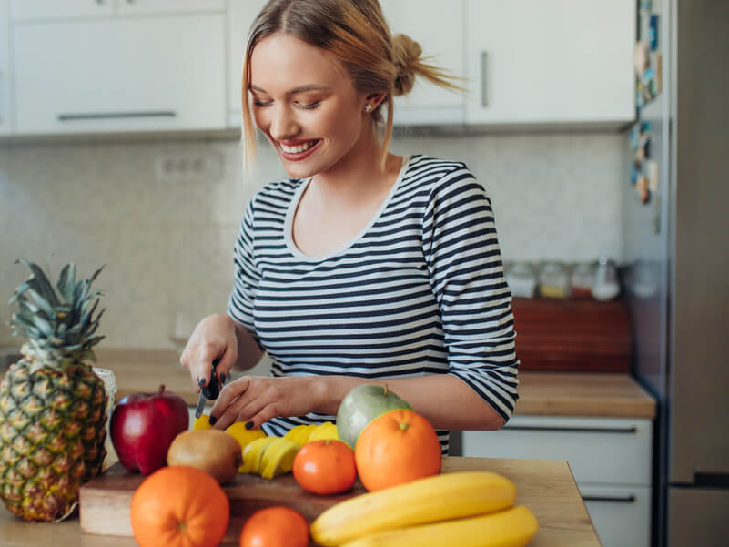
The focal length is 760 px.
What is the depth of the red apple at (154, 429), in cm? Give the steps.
Endpoints: (148, 393), (148, 475)
True span ≈ 9.0 cm
Span in the image = 475 - 393 = 82 px
Depth = focal length × true span / span in the image = 760 × 9.0 / 82 = 83.4 cm
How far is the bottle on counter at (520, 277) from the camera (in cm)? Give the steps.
Endpoints: (521, 261), (521, 297)
True span ≈ 11.4 cm
Span in the image = 297 - 261 = 36 px
Depth = focal length × true span / span in the image = 760 × 11.4 / 36 = 240.7 cm
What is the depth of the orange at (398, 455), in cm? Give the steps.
Endpoints: (354, 459), (437, 436)
True span ≈ 8.6 cm
Span in the image = √((437 - 354)² + (459 - 436)²) = 86 px
Depth = focal length × true span / span in the image = 760 × 8.6 / 86 = 76.0 cm
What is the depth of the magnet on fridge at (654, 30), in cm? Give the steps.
Endpoints: (654, 14), (653, 50)
True span ≈ 9.4 cm
Span in the image = √((654 - 653)² + (50 - 14)²) = 36 px
Depth = focal length × true span / span in the image = 760 × 9.4 / 36 = 198.4 cm
